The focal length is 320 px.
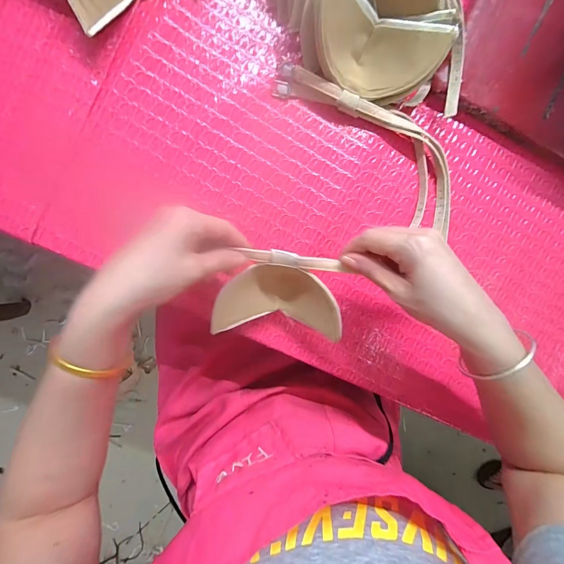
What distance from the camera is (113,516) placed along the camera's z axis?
111.6 centimetres

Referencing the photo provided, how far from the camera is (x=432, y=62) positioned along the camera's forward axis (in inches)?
11.44

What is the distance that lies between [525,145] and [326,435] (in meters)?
0.396

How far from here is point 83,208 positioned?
0.315 metres

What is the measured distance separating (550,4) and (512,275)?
0.277m

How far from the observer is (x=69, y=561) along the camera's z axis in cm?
22.8

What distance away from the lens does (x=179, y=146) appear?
31.9 cm

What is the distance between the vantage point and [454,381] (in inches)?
14.25

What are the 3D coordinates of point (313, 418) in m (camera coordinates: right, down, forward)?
(0.038, 0.166, 0.387)

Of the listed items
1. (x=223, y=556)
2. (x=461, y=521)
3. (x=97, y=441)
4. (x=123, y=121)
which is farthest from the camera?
(x=123, y=121)

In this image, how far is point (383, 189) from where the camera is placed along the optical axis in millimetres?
343

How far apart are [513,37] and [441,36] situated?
10.8 cm

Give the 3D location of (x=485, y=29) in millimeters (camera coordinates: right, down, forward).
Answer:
(205, -255, 322)

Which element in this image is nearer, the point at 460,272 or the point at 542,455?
the point at 460,272

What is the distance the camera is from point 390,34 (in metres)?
0.293

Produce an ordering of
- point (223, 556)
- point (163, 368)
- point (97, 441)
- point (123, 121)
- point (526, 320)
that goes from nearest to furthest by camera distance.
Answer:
point (223, 556) < point (97, 441) < point (123, 121) < point (526, 320) < point (163, 368)

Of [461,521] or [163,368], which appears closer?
[461,521]

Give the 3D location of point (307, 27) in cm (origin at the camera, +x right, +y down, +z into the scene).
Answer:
(2.3, -23.1, 28.9)

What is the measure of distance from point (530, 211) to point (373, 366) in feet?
0.825

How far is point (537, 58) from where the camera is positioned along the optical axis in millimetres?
328

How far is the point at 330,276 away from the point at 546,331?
0.268 metres

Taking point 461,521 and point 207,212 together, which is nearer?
point 461,521

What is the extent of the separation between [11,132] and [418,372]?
0.483 meters
